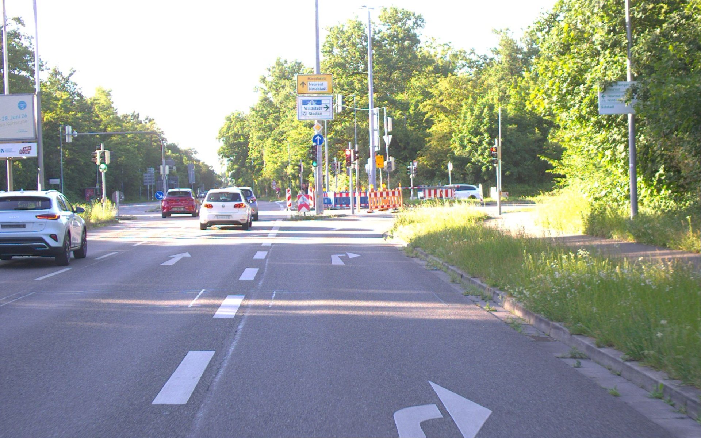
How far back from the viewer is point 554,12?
33.1 metres

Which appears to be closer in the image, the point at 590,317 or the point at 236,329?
the point at 590,317

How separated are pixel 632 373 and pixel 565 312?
10.00 feet

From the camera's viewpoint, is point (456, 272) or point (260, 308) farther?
point (456, 272)

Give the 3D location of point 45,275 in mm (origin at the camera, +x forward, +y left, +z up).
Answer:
(22484, 5442, -1079)

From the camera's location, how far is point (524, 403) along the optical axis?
9120 mm

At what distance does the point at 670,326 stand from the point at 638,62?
64.8 ft

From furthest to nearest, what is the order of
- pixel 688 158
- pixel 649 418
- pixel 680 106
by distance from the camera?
pixel 688 158
pixel 680 106
pixel 649 418

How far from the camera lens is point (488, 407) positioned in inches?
354

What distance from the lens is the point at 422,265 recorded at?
25.0 meters

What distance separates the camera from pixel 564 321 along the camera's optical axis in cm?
1327

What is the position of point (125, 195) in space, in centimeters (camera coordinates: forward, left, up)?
(6052, 1076, 89)

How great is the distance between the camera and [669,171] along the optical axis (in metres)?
29.5

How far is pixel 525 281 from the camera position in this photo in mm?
16534

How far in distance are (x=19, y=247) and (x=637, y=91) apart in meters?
14.3

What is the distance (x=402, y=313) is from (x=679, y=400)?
6.99 meters

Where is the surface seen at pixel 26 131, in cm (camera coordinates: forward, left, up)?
(4188, 1076, 275)

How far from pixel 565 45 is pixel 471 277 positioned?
13.7 meters

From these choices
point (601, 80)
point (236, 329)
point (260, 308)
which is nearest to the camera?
point (236, 329)

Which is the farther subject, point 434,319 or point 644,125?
point 644,125

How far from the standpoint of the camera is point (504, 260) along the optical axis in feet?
62.4

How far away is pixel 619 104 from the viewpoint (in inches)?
1136

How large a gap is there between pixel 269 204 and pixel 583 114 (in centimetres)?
2524
